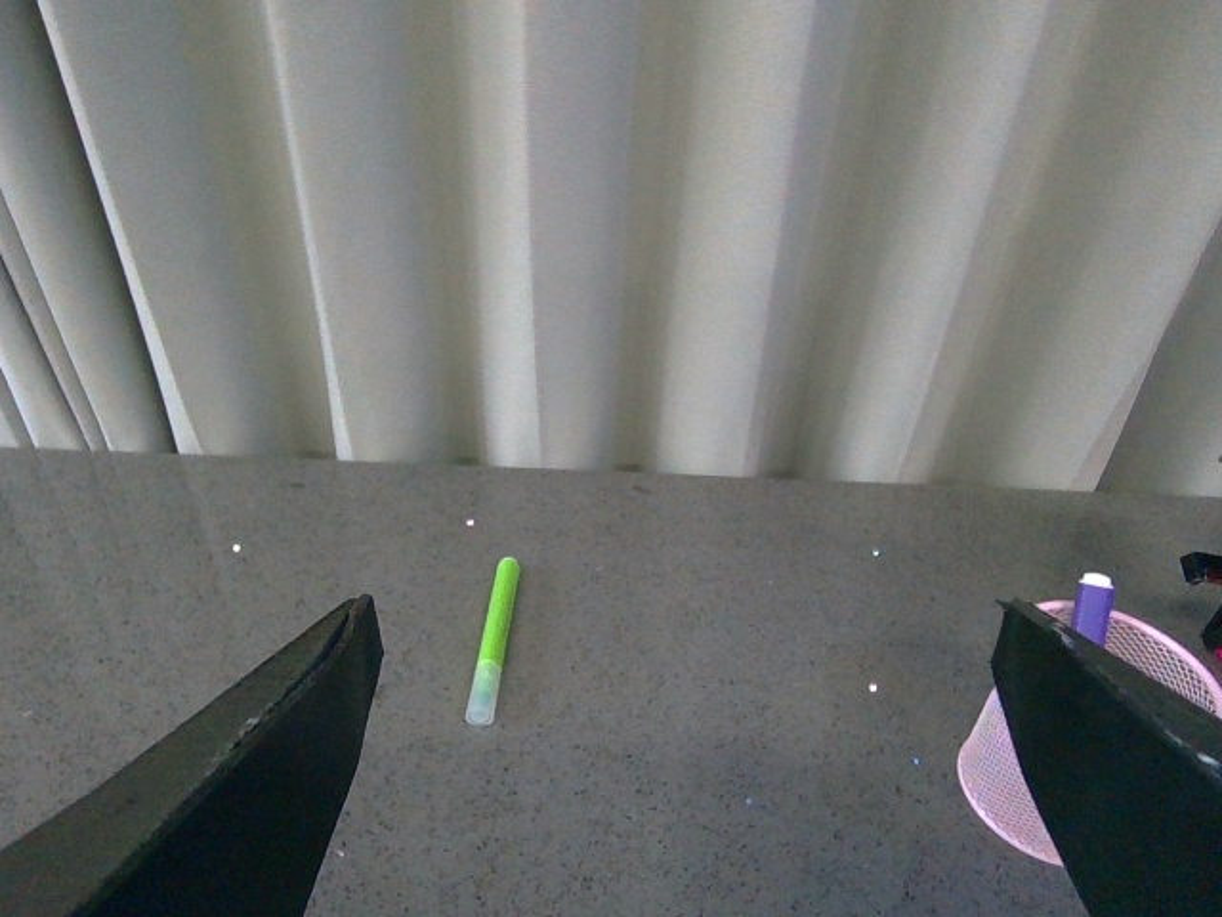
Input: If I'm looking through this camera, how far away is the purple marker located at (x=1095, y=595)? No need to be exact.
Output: 37cm
